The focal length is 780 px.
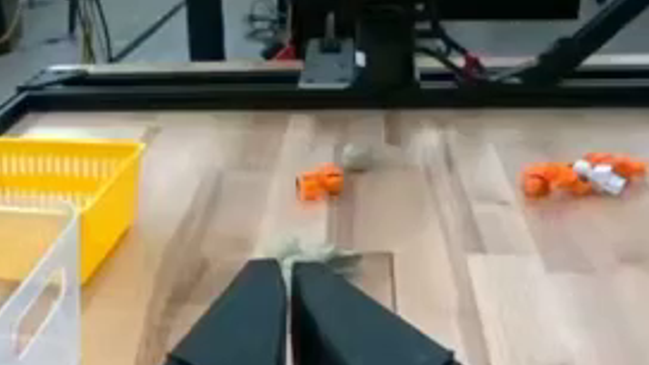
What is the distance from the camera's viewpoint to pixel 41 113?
755 mm

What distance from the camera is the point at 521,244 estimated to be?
507 mm

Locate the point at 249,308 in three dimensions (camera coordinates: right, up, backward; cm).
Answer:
(-0.9, -1.4, -8.8)

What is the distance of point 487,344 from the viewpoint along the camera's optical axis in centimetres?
41.1

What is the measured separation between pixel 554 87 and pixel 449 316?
14.84 inches

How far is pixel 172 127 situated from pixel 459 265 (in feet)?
1.108

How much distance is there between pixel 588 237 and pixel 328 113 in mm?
296

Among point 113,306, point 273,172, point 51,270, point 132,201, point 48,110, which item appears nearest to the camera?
point 51,270

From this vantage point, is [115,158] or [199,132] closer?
[115,158]

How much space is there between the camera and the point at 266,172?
617 mm

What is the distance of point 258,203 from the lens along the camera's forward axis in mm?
565

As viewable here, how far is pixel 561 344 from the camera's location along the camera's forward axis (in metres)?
0.412

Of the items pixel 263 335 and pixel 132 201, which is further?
pixel 132 201

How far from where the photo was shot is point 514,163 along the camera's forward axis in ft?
2.052

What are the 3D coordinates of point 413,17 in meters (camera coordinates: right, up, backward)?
(0.080, 0.152, -0.728)

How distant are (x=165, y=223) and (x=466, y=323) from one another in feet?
0.724

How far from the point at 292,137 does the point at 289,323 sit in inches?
23.66

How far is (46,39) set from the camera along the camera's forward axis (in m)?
4.608

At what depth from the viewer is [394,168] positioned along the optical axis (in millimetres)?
623

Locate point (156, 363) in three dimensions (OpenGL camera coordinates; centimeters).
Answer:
(-8.7, -9.3, -39.1)

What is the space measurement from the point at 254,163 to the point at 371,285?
0.674ft

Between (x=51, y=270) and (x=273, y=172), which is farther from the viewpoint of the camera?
(x=273, y=172)

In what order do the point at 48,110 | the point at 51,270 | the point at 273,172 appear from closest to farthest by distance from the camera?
1. the point at 51,270
2. the point at 273,172
3. the point at 48,110
